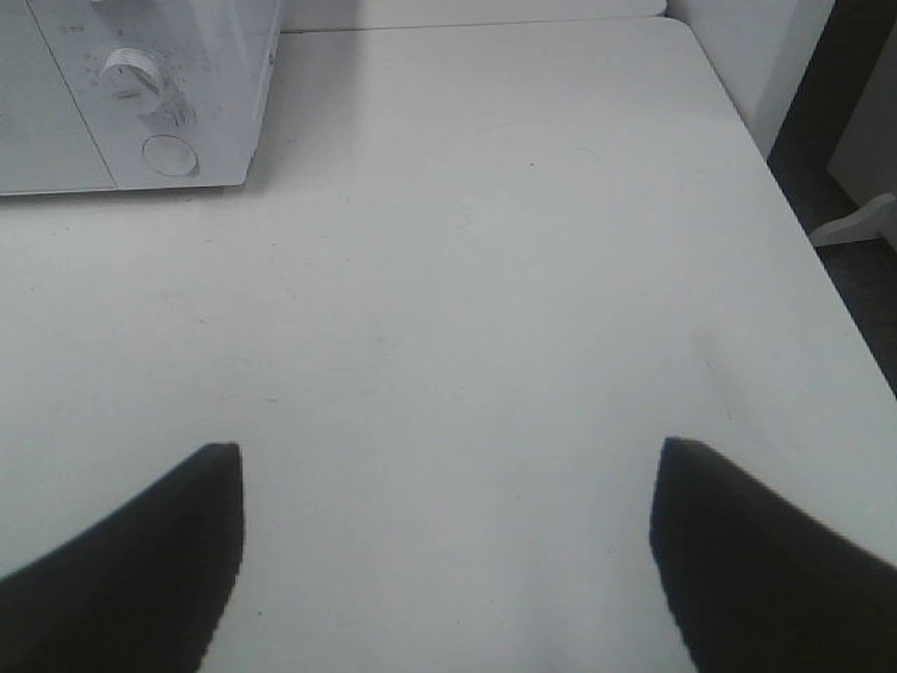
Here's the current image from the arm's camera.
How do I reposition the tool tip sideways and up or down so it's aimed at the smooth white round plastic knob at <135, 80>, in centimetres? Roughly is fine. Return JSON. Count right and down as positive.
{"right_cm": -18, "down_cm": -5}
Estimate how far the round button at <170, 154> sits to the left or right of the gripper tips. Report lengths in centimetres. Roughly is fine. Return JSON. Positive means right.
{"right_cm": -19}
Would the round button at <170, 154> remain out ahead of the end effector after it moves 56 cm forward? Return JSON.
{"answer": false}
